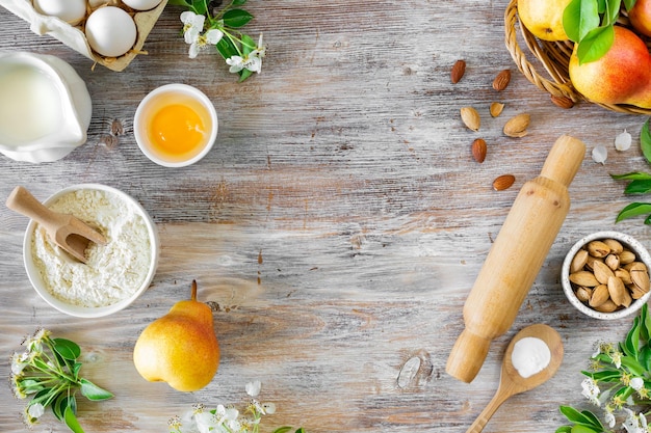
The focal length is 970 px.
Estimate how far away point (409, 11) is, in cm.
96.8
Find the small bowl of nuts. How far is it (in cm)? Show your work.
Position in the image: (606, 275)
Opposite edges: (561, 278), (648, 272)
Apparent span = sqrt((648 - 561)^2 + (278 - 272)^2) = 87 px
Physical span ≈ 8.5 cm
Depth = focal length * physical span / apparent span = 970 * 8.5 / 87 = 94.8 cm
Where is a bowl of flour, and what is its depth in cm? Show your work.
Position in the image: (103, 262)
Opposite edges: (47, 302), (140, 206)
Apparent span = sqrt((140 - 47)^2 + (302 - 206)^2) = 134 px
Physical span ≈ 12.8 cm
Depth = focal length * physical span / apparent span = 970 * 12.8 / 134 = 92.7 cm
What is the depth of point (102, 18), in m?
0.87
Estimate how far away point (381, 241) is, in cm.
97.0
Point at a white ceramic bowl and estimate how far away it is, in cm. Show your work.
Position in the image: (90, 309)
Opposite edges: (36, 292), (153, 221)
Apparent span = sqrt((153 - 36)^2 + (292 - 221)^2) = 137 px
Physical span ≈ 12.8 cm
Depth = focal length * physical span / apparent span = 970 * 12.8 / 137 = 90.6 cm
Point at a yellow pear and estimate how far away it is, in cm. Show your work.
Position in the image: (180, 347)
Opposite edges: (159, 381), (203, 303)
Apparent span = sqrt((203 - 159)^2 + (381 - 303)^2) = 90 px
Physical span ≈ 8.2 cm
Depth = focal length * physical span / apparent span = 970 * 8.2 / 90 = 88.4 cm
